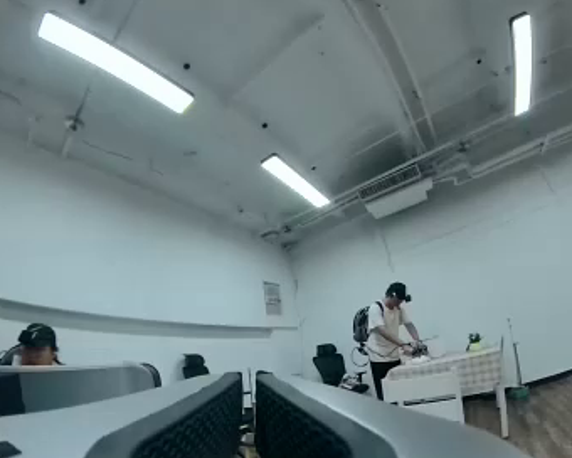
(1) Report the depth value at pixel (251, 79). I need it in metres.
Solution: 2.25
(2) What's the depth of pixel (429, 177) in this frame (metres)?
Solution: 3.32
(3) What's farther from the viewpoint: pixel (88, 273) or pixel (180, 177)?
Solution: pixel (180, 177)
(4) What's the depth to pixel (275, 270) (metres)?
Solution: 4.45
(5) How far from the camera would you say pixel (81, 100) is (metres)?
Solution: 1.83
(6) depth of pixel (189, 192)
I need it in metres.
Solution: 3.19
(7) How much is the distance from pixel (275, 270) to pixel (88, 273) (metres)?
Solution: 3.04
